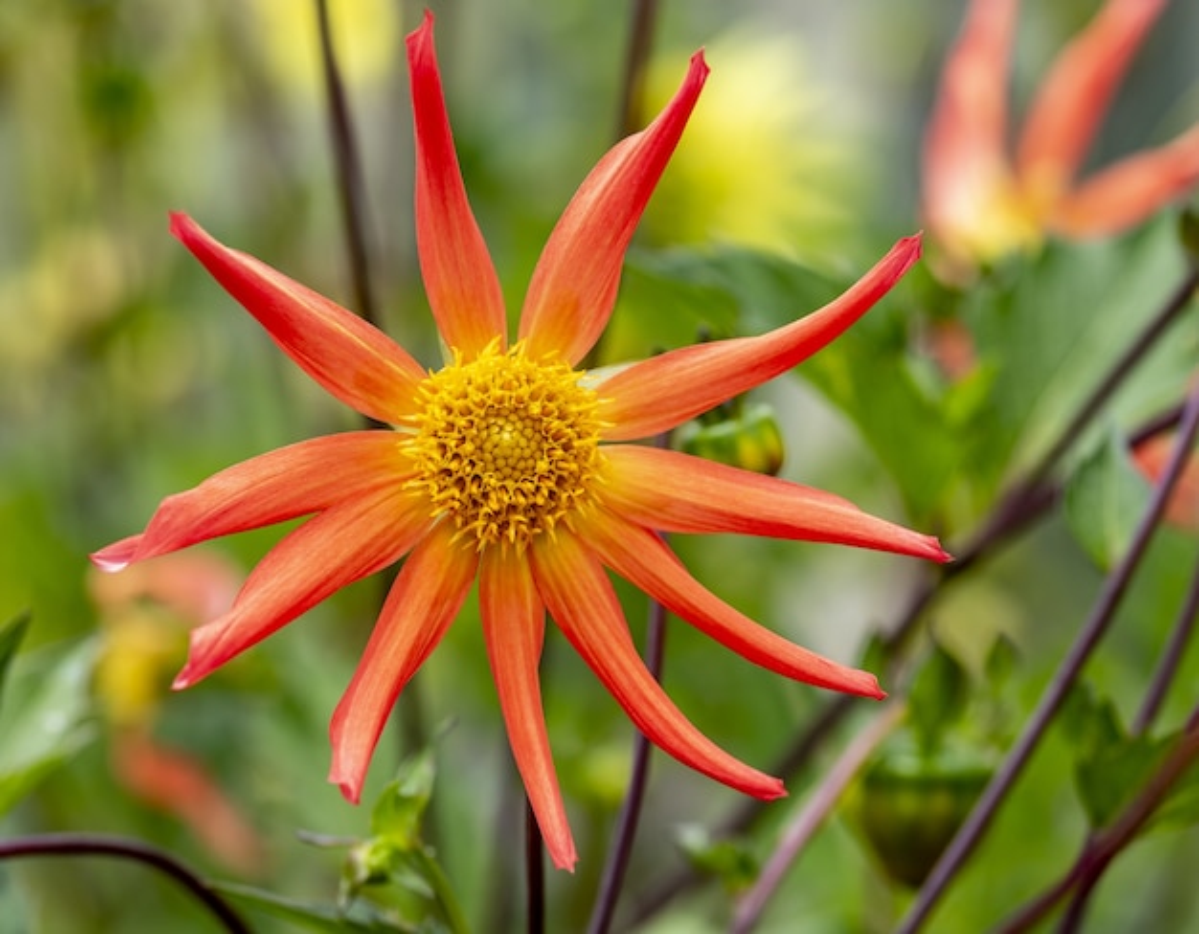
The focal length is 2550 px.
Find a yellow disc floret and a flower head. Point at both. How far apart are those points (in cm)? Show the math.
Yellow disc floret: pixel (504, 444), depth ≈ 29.5 cm
Flower head: pixel (514, 469), depth ≈ 29.7 cm
Offset across the image ≈ 0.3 cm
Depth offset = 29.7 − 29.5 = 0.2 cm
Total distance = √(offset across the image² + depth offset²) = √(0.3² + 0.2²) = 0.4 cm
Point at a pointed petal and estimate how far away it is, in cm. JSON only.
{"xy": [742, 502], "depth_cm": 27.2}
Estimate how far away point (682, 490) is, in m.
0.28
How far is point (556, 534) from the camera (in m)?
0.29
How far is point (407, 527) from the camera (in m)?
0.28
